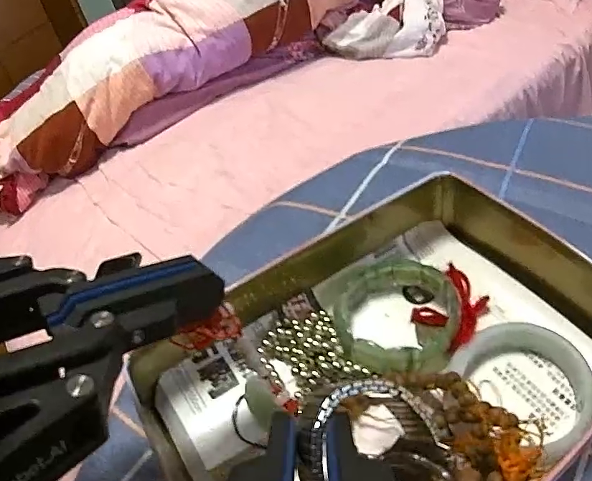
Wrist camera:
[request] Does the rolled quilt @ column 188, row 61 appear deeper in the image than the surface at column 459, row 405? Format: JSON
[reply] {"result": true}
[request] the open gold tin @ column 460, row 188 further than 5.4 inches from cam
Format: JSON
[reply] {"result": true}
[request] What's the distance from my viewpoint to the surface at column 112, row 199? Give it in inches. Format: JSON
[reply] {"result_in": 28.4}
[request] how far away is the surface at column 67, row 449 from the camera in this shot
Give it in inches. Format: JSON
[reply] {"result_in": 3.3}
